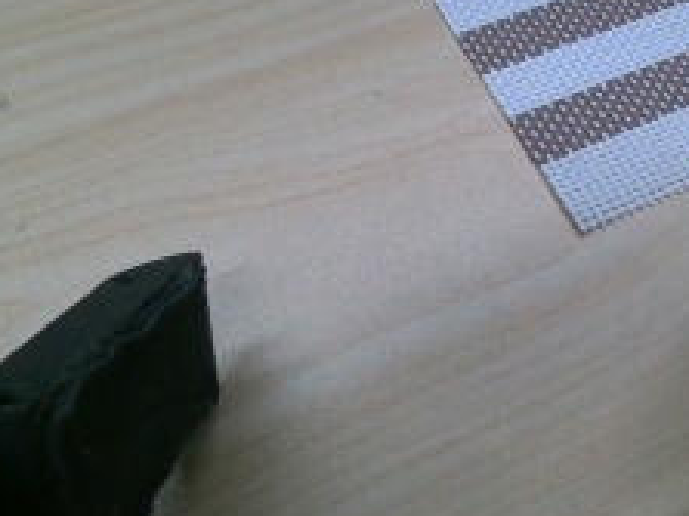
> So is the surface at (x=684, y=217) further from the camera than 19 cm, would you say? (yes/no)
No
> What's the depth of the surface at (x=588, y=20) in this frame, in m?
0.129 m
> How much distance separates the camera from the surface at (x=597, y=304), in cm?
10.2 cm
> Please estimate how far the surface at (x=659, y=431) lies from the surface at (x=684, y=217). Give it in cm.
3.7 cm
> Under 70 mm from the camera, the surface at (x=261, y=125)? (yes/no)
No
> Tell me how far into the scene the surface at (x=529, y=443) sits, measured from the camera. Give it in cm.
9.4 cm
